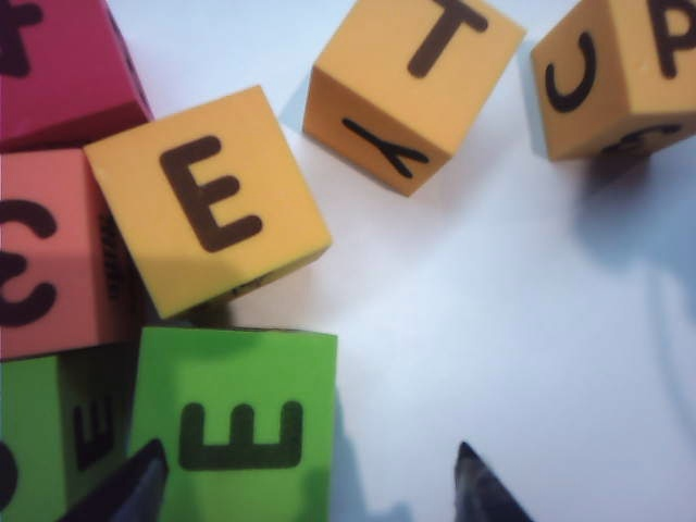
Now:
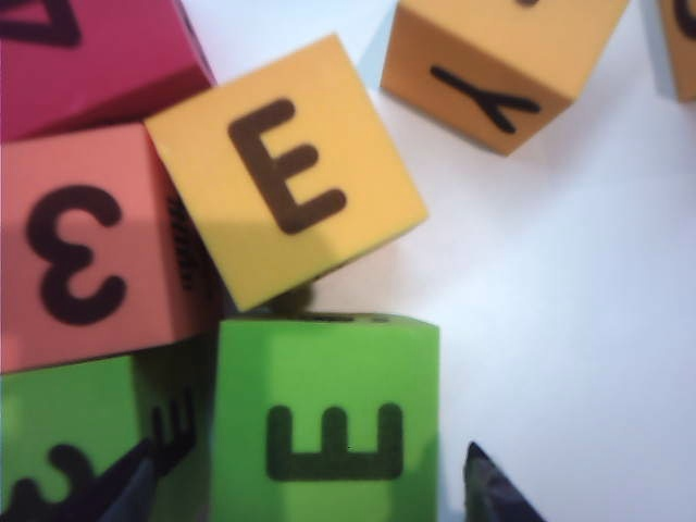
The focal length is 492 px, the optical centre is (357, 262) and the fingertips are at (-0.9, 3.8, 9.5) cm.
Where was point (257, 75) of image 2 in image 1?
[189, 115]
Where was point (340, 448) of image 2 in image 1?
[246, 441]
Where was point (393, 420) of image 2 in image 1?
[294, 415]
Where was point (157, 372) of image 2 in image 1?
[81, 374]
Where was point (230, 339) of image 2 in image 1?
[150, 343]
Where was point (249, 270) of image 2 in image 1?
[172, 281]
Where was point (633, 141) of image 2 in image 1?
[512, 191]
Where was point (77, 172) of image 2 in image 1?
[18, 188]
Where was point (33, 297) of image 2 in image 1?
out of view
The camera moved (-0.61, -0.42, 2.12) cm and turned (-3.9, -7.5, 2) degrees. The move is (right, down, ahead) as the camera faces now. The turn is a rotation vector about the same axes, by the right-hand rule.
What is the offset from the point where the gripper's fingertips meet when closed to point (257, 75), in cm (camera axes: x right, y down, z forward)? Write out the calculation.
Same point in image 1: (189, 115)
Lens distortion: small
Corrected for the turn = (189, 115) rotated by (3.9, 7.5, -2) degrees = (250, 89)
Parallax in y = 89 - 75 = 14 px
Pixels from centre = 89 - 262 = -173 px
Depth = (focal length * move down - pixels from centre * move ahead) / parallax = (492 * (-0.42) - (-173) * 2.12) / 14 = (-206.64 - (-366.76)) / 14 = 160.12 / 14 = 11.4 cm
Right of the camera = (x - centre x) * depth / focal length = (257 - 357) * 11.4 / 492 = -2.3 cm
Down from the camera = (y - centre y) * depth / focal length = (75 - 262) * 11.4 / 492 = -4.3 cm
Offset = (right, down, depth) - fingertips = (-2.3, -4.3, 11.4) - (-0.9, 3.8, 9.5) = (-1.4, -8.1, 1.9) cm
Between the fingers? no
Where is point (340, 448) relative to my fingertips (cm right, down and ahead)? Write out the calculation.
Same point in image 1: (246, 441)
Lens distortion: small
Corrected for the turn = (246, 441) rotated by (3.9, 7.5, -2) degrees = (319, 403)
Parallax in y = 403 - 448 = -45 px
Pixels from centre = 403 - 262 = 141 px
Depth = (focal length * move down - pixels from centre * move ahead) / parallax = (492 * (-0.42) - 141 * 2.12) / (-45) = (-206.64 - 298.92) / (-45) = -505.56 / (-45) = 11.2 cm
Right of the camera = (x - centre x) * depth / focal length = (340 - 357) * 11.2 / 492 = -0.4 cm
Down from the camera = (y - centre y) * depth / focal length = (448 - 262) * 11.2 / 492 = 4.2 cm
Offset = (right, down, depth) - fingertips = (-0.4, 4.2, 11.2) - (-0.9, 3.8, 9.5) = (0.5, 0.4, 1.7) cm
Between the fingers? maybe
